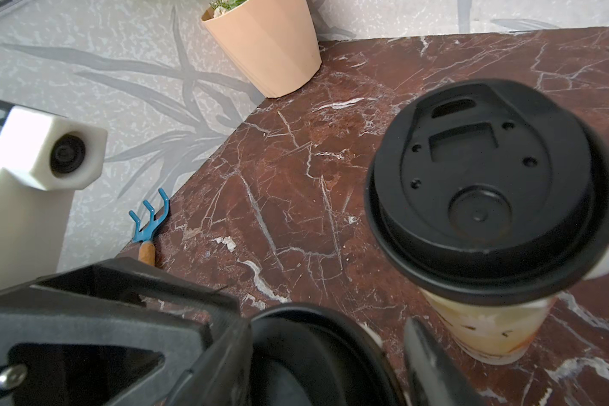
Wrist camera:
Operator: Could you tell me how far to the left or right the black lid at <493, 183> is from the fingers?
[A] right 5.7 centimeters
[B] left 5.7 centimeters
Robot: A
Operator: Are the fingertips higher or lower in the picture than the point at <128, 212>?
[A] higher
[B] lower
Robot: B
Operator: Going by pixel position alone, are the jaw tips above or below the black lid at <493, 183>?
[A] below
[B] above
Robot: A
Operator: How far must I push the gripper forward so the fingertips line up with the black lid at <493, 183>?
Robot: 2.4 centimeters
